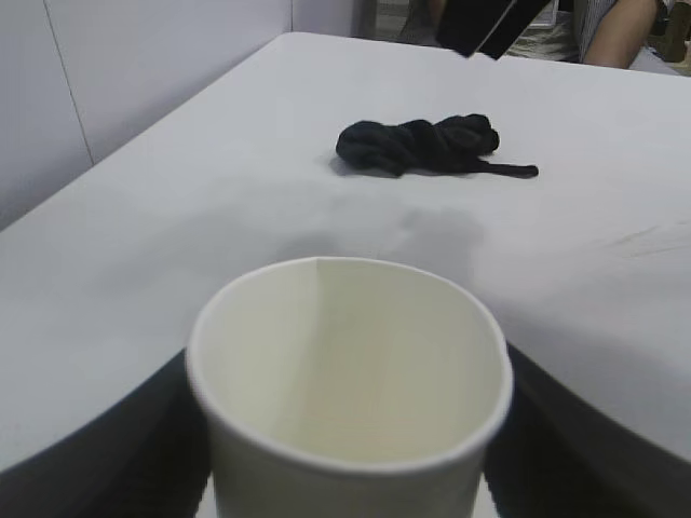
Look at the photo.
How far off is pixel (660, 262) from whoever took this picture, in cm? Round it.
~35 centimetres
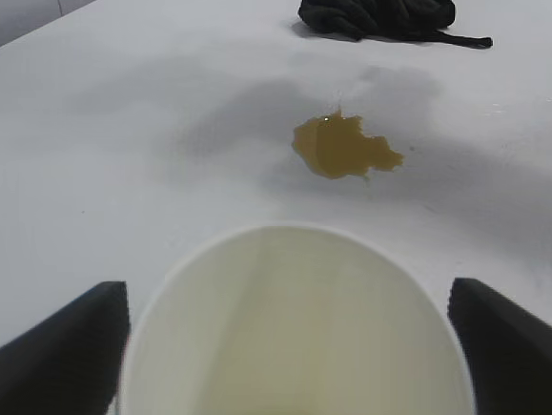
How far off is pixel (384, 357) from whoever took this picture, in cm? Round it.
~12 centimetres
